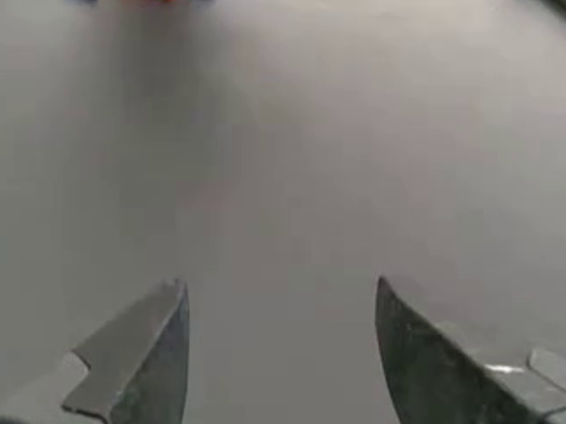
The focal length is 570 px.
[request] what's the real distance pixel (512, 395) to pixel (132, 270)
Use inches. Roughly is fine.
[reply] Around 7 inches, point to point.
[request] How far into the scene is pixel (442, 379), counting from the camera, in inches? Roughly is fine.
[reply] Its depth is about 3 inches.
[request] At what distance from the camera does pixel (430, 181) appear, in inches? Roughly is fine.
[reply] Roughly 12 inches from the viewpoint.
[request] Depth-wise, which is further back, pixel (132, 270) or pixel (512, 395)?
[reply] Pixel (132, 270) sits farther back.
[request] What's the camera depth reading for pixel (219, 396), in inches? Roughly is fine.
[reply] It's about 7 inches away.
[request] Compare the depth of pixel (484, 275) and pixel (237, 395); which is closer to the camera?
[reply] Pixel (237, 395) is closer.
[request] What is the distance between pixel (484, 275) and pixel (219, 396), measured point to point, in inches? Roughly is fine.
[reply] Roughly 5 inches in a straight line.
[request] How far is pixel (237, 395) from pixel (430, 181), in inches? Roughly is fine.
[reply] Roughly 6 inches.
